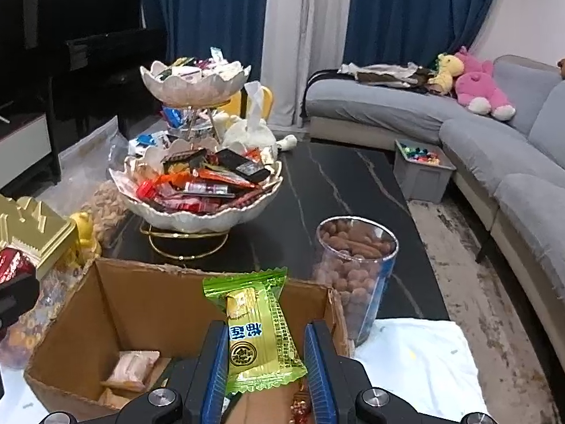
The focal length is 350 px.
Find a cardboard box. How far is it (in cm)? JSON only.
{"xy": [126, 305], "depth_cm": 33.7}
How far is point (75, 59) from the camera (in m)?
1.350
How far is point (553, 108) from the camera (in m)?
1.370
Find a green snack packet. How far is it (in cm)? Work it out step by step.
Pixel: (263, 354)
Edges: (243, 274), (266, 388)
Apparent size = √((266 - 243)² + (388 - 274)²) = 116 px
Actual size ≈ 4.1 cm
Depth = focal length × actual size / apparent size = 350 × 4.1 / 116 = 12.4 cm
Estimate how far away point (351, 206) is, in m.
0.742
